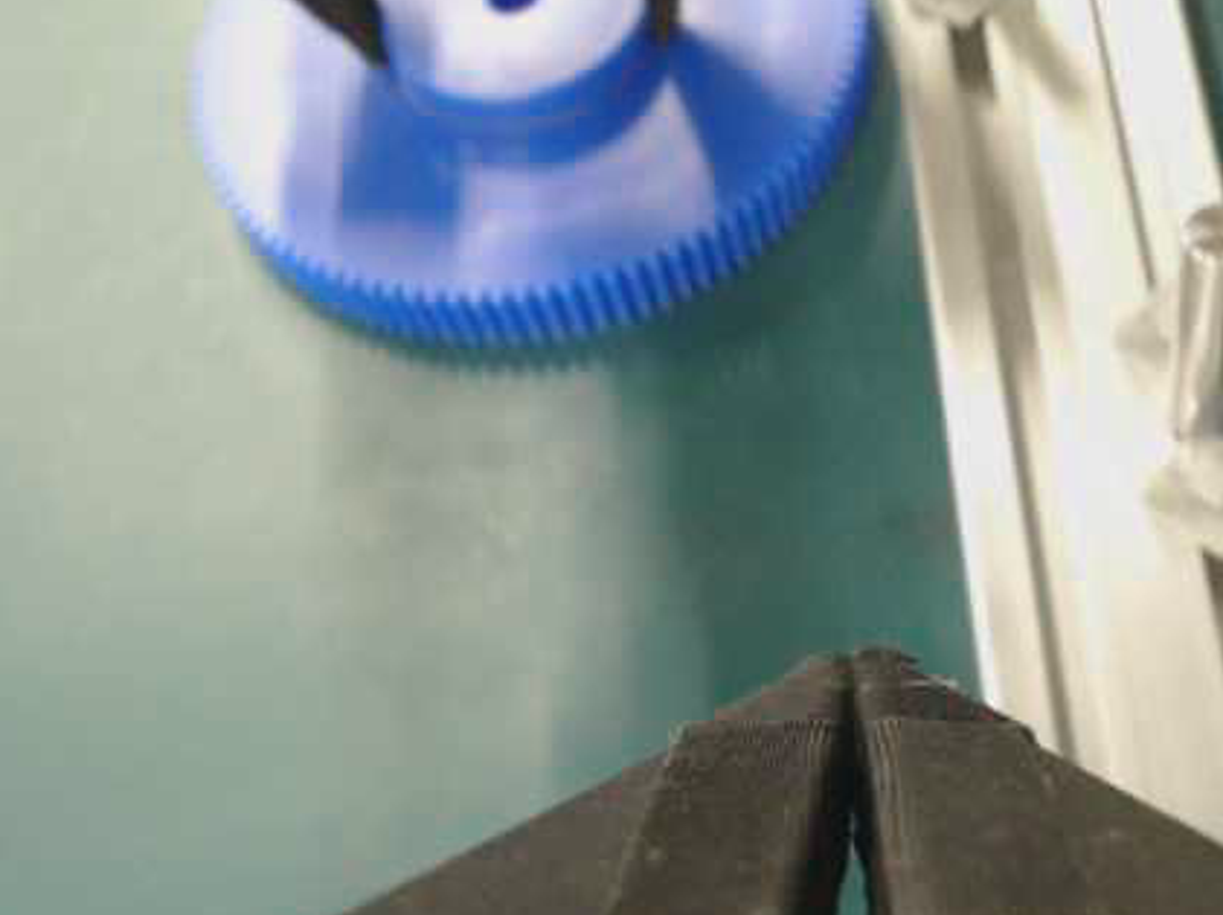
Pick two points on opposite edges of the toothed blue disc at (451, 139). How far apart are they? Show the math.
True size: about 13.8 cm
Endpoints: (201, 139), (846, 139)
Apparent size = 846 - 201 = 645 px
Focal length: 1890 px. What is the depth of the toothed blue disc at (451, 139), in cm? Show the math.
Distance = focal length * true size / apparent size = 1890 * 13.8 / 645 = 40.4 cm
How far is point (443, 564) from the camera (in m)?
0.360
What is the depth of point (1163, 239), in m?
0.361
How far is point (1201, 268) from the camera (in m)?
0.282
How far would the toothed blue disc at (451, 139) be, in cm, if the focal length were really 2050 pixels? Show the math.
Distance = focal length * true size / apparent size = 2050 * 13.8 / 645 = 43.9 cm
